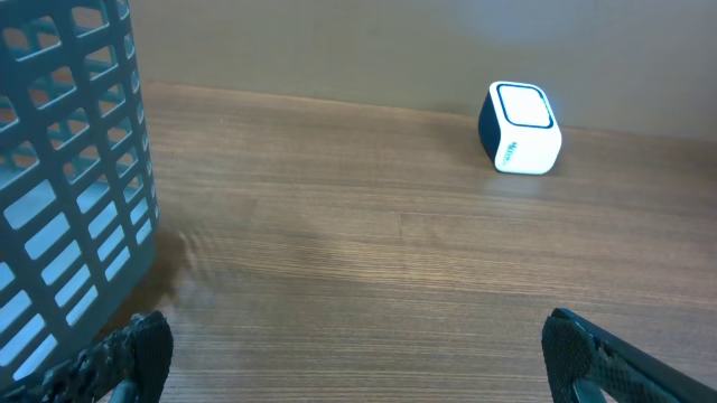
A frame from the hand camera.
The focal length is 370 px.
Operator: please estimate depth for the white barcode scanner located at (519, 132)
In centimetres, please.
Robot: 48.0
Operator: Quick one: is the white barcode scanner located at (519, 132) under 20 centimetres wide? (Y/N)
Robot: Y
